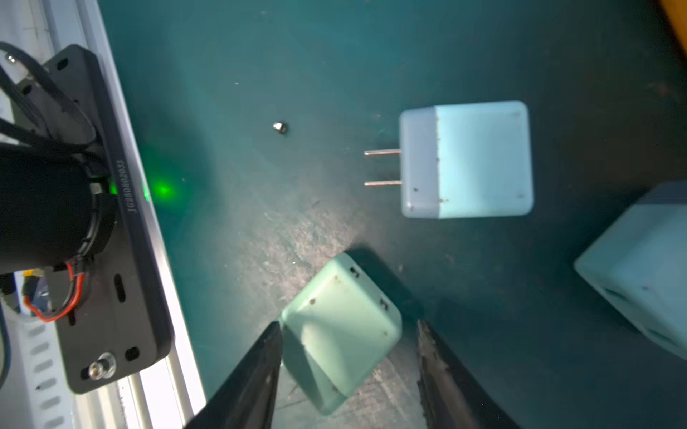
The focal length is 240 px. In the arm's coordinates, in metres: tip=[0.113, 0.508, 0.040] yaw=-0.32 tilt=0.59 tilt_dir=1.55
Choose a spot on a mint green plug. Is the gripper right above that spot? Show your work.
Mint green plug: pixel (340, 331)
Spot straight below the gripper: (355, 343)
Offset right in the image: about -0.005 m
Offset up in the image: about 0.006 m
Image right, in the arm's axes = (cos(yaw), sin(yaw)) = (cos(-0.32), sin(-0.32)) = (0.949, -0.315)
Image up, in the arm's axes = (-sin(yaw), cos(yaw)) = (0.315, 0.949)
Move = offset right * image right + offset up * image up = -0.005 * (0.949, -0.315) + 0.006 * (0.315, 0.949) = (-0.003, 0.007) m
New position = tip + move = (0.113, 0.508) + (-0.003, 0.007) = (0.110, 0.515) m
Distance to move = sqrt((-0.003)^2 + 0.007^2) = 0.008 m
Lined up (within 0.02 m)? 0.008 < 0.02, so yes
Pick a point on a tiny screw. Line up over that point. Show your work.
Tiny screw: pixel (280, 127)
Spot straight below the gripper: (355, 343)
Offset right in the image: about -0.046 m
Offset up in the image: about 0.094 m
Image right, in the arm's axes = (cos(yaw), sin(yaw)) = (cos(-0.32), sin(-0.32)) = (0.949, -0.315)
Image up, in the arm's axes = (-sin(yaw), cos(yaw)) = (0.315, 0.949)
Move = offset right * image right + offset up * image up = -0.046 * (0.949, -0.315) + 0.094 * (0.315, 0.949) = (-0.014, 0.104) m
New position = tip + move = (0.113, 0.508) + (-0.014, 0.104) = (0.099, 0.612) m
Distance to move = sqrt((-0.014)^2 + 0.104^2) = 0.105 m
Lined up to begin with (within 0.02 m)? 0.105 >= 0.02, so no
